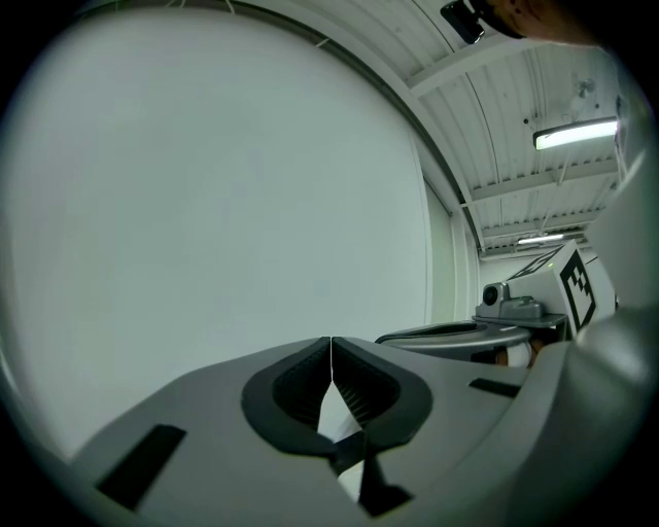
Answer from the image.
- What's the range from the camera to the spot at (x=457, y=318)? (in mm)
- Roughly 1771 millimetres.
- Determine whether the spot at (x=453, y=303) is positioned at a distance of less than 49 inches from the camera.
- No
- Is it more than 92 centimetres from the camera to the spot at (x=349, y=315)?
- No
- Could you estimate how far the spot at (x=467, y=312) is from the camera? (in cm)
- Its depth is about 172.4 centimetres.
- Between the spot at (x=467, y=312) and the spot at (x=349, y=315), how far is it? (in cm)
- 236.5 centimetres or so.
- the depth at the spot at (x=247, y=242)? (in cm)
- I'd say 28.8 centimetres.
